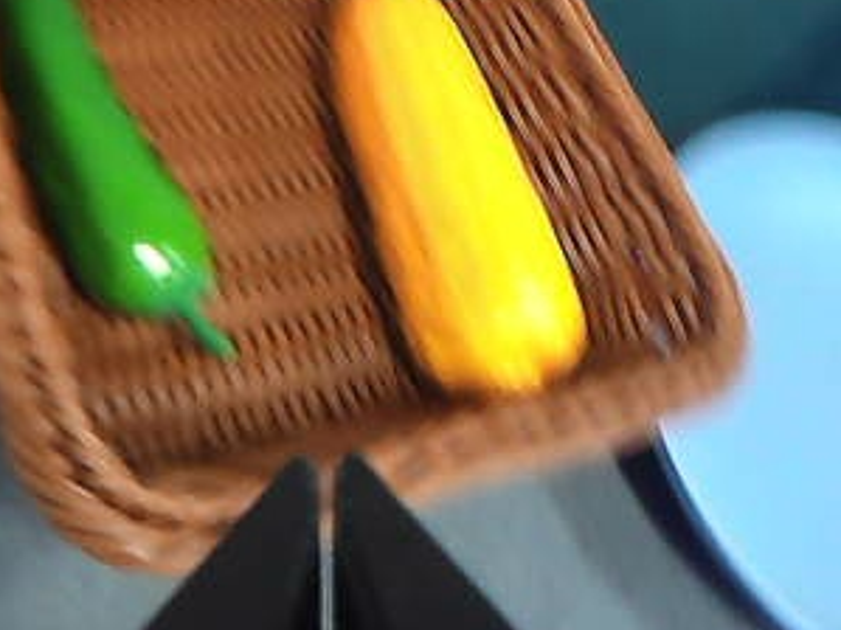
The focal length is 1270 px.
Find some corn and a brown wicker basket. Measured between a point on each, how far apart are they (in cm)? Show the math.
Corn: at (471, 254), depth ≈ 33.2 cm
Brown wicker basket: at (142, 437), depth ≈ 31.6 cm
Gap across the image ≈ 9.4 cm
Depth gap = 33.2 − 31.6 = 1.6 cm
Distance = √(gap across the image² + depth gap²) = √(9.4² + 1.6²) = 9.5 cm
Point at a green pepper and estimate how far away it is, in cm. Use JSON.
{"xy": [127, 226], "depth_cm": 30.8}
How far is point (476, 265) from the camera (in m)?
0.33
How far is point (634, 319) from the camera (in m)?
0.36
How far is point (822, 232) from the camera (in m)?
0.46
